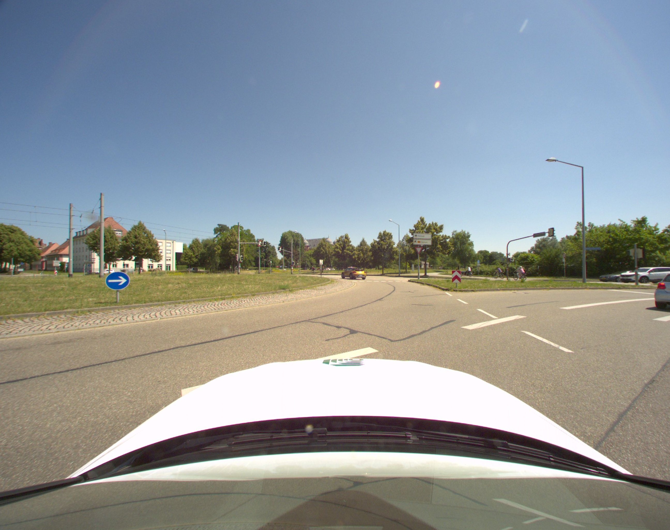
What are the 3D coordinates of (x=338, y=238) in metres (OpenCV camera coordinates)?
(-0.22, -5.62, 57.95)

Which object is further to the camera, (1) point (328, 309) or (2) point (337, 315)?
(1) point (328, 309)

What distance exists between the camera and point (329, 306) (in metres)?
9.17

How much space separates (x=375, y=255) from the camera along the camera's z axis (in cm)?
5151

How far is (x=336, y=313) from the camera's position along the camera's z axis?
7918 mm

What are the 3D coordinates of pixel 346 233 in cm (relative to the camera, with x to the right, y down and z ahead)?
(165, -700, 5892)

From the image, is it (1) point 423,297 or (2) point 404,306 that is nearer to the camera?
(2) point 404,306

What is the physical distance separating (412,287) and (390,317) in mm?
10921

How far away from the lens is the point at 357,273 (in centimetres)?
2814

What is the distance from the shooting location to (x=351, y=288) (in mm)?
16303

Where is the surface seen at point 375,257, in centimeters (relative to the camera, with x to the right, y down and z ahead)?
(734, -131, 5128)

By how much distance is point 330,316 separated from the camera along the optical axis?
7421 millimetres

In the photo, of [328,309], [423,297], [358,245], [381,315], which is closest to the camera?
[381,315]

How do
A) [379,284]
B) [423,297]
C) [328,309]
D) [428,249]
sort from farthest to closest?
[428,249], [379,284], [423,297], [328,309]

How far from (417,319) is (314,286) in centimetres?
1028

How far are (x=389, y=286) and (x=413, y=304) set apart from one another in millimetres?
9090

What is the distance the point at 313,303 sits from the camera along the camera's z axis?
967 centimetres

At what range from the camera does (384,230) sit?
50997 millimetres

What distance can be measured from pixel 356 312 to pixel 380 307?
124 cm

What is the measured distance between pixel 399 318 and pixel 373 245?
1725 inches

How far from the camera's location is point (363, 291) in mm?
14296

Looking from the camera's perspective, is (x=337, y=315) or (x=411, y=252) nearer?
(x=337, y=315)

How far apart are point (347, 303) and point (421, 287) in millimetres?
9109
